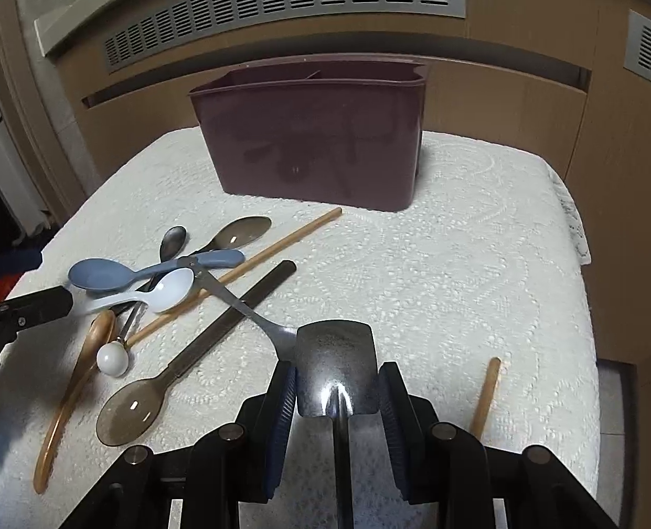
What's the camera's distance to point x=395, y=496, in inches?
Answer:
4.4
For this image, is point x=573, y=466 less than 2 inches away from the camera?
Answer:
No
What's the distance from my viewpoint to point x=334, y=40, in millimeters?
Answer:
319
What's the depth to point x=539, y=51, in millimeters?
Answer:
232
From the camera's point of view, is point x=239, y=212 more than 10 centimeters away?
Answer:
Yes
